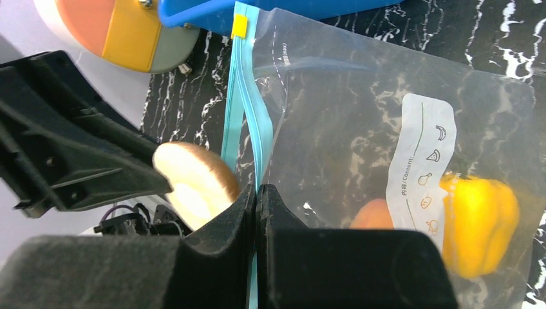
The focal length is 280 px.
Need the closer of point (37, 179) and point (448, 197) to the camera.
point (37, 179)
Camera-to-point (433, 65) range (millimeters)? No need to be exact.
299
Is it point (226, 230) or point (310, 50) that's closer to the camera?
point (226, 230)
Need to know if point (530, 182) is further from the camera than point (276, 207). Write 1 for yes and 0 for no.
1
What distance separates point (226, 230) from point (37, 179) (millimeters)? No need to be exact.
173
